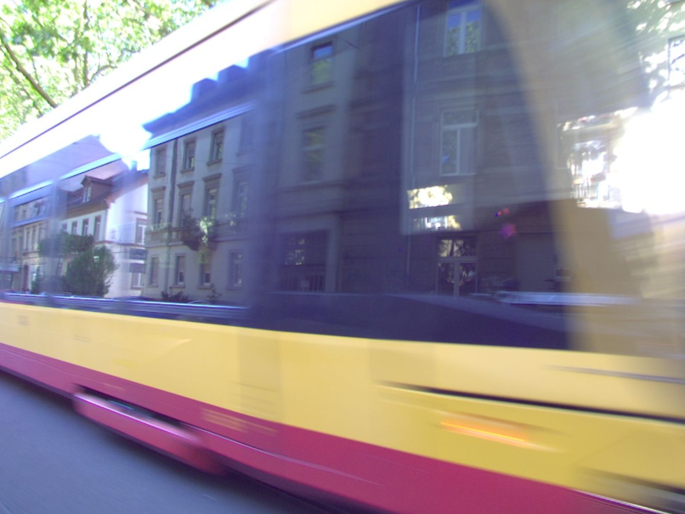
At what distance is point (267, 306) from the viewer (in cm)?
302

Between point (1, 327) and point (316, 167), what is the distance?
4371 millimetres

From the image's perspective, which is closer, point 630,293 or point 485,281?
point 630,293

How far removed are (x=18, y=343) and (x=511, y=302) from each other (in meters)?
5.94

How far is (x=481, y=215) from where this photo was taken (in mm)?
2329

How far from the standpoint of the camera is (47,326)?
18.1 feet

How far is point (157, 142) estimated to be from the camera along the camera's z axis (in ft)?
13.6

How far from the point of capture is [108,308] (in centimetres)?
444

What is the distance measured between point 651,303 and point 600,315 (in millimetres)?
162

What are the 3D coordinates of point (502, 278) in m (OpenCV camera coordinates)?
(0.63, 0.08, 2.18)

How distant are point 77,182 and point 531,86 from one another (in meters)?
4.42

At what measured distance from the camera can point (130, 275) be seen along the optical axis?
176 inches

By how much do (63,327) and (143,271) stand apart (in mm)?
1504

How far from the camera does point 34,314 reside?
225 inches

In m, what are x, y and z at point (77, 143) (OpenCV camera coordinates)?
(-2.72, -1.13, 5.57)

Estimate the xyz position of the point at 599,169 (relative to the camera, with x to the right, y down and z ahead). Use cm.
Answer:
(95, -31, 204)

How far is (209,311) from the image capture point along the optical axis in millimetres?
3374

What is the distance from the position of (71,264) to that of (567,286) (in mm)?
4441

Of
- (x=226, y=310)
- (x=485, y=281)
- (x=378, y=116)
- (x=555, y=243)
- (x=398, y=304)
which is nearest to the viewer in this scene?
(x=555, y=243)

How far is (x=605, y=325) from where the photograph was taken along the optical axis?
81.5 inches

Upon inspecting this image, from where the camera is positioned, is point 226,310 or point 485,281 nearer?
point 485,281

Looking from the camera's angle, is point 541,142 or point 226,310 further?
point 226,310

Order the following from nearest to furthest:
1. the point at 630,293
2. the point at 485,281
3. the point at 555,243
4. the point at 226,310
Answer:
the point at 630,293 → the point at 555,243 → the point at 485,281 → the point at 226,310
